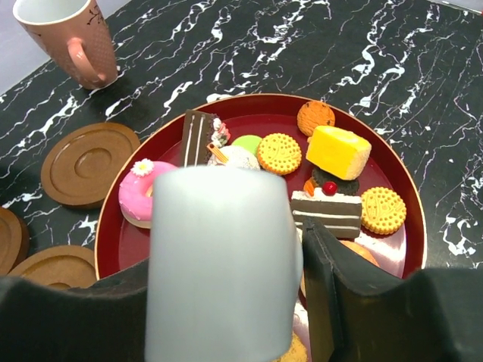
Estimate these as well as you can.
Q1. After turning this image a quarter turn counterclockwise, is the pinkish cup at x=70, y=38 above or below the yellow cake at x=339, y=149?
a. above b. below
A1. b

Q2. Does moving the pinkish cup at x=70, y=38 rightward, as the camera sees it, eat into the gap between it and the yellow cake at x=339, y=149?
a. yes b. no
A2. a

